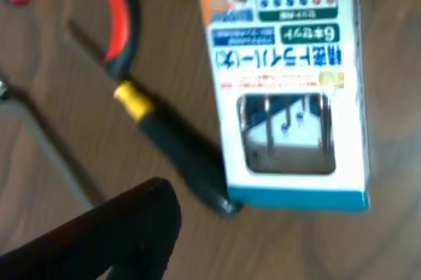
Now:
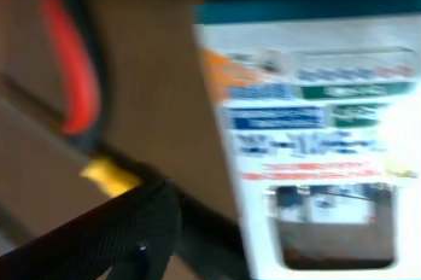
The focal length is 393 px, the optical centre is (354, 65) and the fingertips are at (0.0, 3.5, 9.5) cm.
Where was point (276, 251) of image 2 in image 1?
[242, 155]
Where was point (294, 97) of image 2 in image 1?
[256, 20]
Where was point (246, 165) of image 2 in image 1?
[222, 76]
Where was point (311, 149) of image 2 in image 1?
[267, 62]
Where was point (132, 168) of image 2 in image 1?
[147, 94]
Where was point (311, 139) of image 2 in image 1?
[267, 53]
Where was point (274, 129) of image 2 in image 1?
[241, 45]
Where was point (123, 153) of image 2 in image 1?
[143, 84]
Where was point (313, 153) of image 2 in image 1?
[268, 66]
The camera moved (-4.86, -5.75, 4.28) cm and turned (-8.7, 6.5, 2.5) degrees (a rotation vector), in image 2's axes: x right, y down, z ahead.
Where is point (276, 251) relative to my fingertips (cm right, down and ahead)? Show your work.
In image 1: (242, 155)
Lens distortion: small
Without the rotation = (242, 155) rotated by (8.7, -6.5, -2.5) degrees = (198, 102)
Shift in y = 102 - 251 = -149 px
Pixels from centre = 102 - 65 = 37 px
Depth = (focal length * move down - pixels from centre * move ahead) / shift = (393 * (-5.75) - 37 * 4.28) / (-149) = (-2259.75 - 158.36) / (-149) = -2418.11 / (-149) = 16.2 cm
Right of the camera = (x - centre x) * depth / focal length = (276 - 354) * 16.2 / 393 = -3.2 cm
Down from the camera = (y - centre y) * depth / focal length = (251 - 65) * 16.2 / 393 = 7.7 cm
Offset = (right, down, depth) - fingertips = (-3.2, 7.7, 16.2) - (0.0, 3.5, 9.5) = (-3.2, 4.2, 6.7) cm
Would closing now pinch that exact spot? no
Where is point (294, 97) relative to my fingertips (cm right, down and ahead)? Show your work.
In image 1: (256, 20)
Lens distortion: small
Without the rotation = (256, 20) rotated by (8.7, -6.5, -2.5) degrees = (200, -39)
Shift in y = -39 - 97 = -136 px
Pixels from centre = -39 - 65 = -104 px
Depth = (focal length * move down - pixels from centre * move ahead) / shift = (393 * (-5.75) - (-104) * 4.28) / (-136) = (-2259.75 - (-445.12)) / (-136) = -1814.63 / (-136) = 13.3 cm
Right of the camera = (x - centre x) * depth / focal length = (294 - 354) * 13.3 / 393 = -2.0 cm
Down from the camera = (y - centre y) * depth / focal length = (97 - 65) * 13.3 / 393 = 1.1 cm
Offset = (right, down, depth) - fingertips = (-2.0, 1.1, 13.3) - (0.0, 3.5, 9.5) = (-2.0, -2.4, 3.8) cm
Would closing now pinch that exact spot? no
